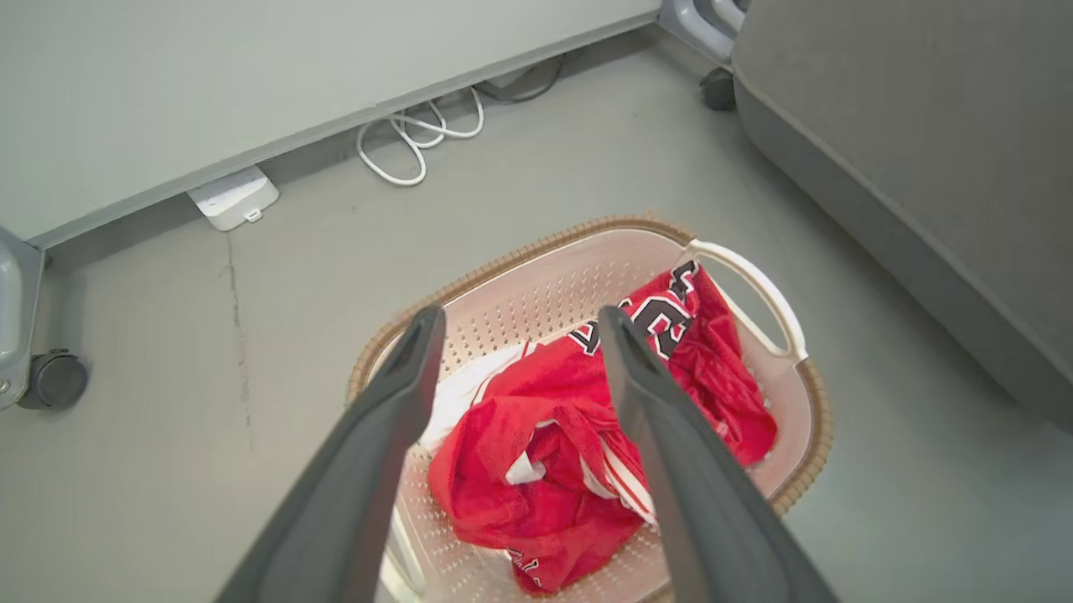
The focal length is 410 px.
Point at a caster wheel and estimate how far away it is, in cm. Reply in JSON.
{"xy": [717, 85], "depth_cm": 61.1}
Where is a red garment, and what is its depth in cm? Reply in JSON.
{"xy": [538, 428], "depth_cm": 29.6}
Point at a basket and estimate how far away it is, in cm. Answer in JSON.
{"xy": [538, 291], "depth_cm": 35.7}
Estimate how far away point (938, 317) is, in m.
0.394
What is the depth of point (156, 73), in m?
0.394
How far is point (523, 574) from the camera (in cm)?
30.5
